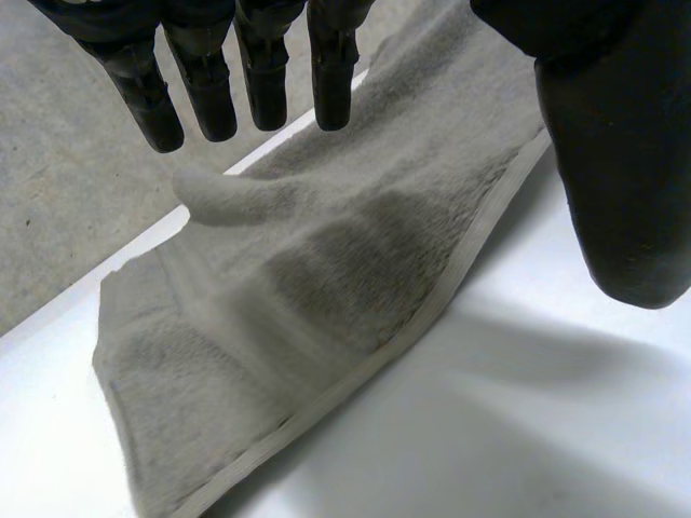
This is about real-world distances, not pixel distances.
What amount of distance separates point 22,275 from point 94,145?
0.207m

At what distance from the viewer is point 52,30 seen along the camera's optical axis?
0.556m

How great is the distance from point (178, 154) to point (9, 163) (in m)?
0.215

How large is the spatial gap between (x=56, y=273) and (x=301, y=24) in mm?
567

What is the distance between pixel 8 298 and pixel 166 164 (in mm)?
285

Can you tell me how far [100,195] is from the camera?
61.5 cm

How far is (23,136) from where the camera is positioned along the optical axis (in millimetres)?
556

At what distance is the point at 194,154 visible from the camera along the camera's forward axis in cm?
67.8

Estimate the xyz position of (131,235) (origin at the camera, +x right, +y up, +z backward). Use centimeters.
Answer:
(-32.9, 4.1, -64.4)

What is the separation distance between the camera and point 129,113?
61.9cm

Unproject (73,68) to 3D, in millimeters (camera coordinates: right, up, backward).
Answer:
(-373, 266, -574)

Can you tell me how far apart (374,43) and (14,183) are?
0.649 metres

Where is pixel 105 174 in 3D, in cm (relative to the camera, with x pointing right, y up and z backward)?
(-35.2, 12.9, -61.4)

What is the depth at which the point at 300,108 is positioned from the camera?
0.764m

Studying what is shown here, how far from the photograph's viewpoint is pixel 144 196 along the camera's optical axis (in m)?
0.647

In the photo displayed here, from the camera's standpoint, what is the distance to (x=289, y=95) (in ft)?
2.460

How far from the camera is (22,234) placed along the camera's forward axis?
0.571 meters

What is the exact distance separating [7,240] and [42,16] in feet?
0.974
